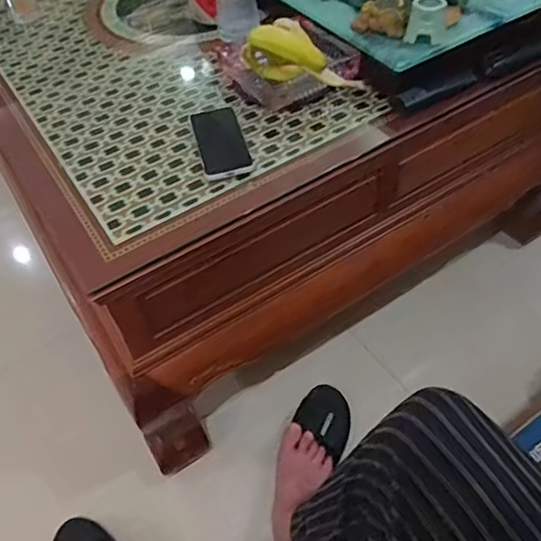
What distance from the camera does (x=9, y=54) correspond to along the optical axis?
3.470 feet

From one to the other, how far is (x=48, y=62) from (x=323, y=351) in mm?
781

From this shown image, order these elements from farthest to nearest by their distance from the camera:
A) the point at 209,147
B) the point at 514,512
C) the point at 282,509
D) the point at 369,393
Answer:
the point at 369,393 → the point at 282,509 → the point at 209,147 → the point at 514,512

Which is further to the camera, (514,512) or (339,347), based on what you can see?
(339,347)

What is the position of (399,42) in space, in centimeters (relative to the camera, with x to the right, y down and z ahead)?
(19.7, -34.8, 84.4)

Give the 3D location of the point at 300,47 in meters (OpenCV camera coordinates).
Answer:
(0.045, -0.337, 0.836)

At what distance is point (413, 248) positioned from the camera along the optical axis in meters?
1.142

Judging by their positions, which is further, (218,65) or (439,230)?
(439,230)

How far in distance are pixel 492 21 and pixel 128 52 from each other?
63.8 cm

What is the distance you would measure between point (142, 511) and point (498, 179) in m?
0.916

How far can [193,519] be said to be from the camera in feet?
3.139

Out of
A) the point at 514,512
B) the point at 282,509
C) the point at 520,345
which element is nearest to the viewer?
the point at 514,512

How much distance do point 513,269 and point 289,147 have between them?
28.85 inches

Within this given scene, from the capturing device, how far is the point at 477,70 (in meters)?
0.888

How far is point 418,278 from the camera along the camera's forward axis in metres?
1.189

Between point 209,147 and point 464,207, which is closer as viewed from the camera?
point 209,147

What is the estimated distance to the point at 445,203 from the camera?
111.1 cm

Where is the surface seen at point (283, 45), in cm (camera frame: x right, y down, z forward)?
(1.9, -34.3, 84.5)

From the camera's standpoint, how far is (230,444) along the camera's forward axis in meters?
1.025

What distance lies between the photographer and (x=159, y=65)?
39.44 inches

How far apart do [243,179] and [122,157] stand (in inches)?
7.80

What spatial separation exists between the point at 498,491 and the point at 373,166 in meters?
0.534

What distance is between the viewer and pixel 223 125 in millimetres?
840
